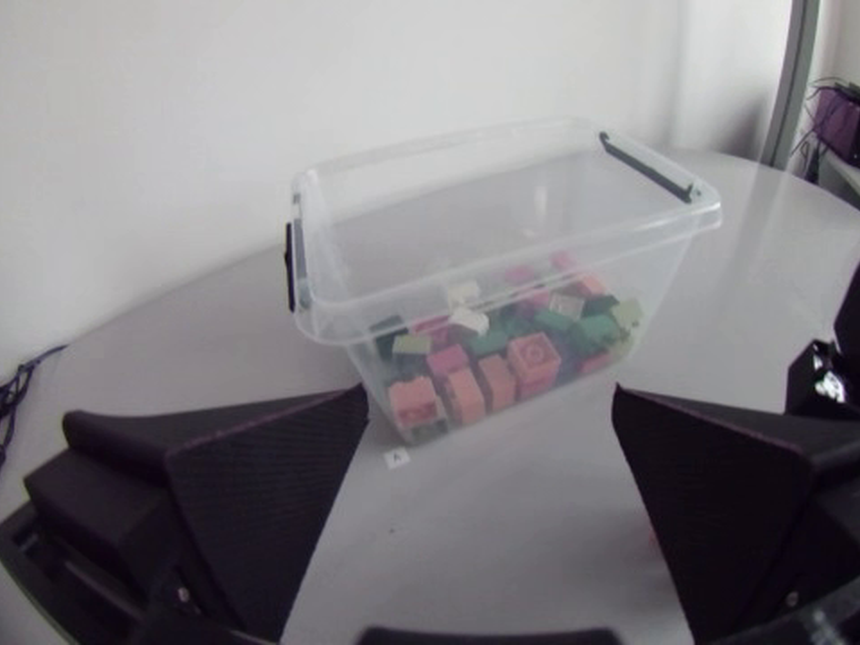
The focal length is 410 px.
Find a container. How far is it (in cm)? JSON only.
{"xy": [335, 214], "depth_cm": 31.3}
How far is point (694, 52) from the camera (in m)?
0.75
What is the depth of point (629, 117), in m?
0.77
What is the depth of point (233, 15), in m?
0.33
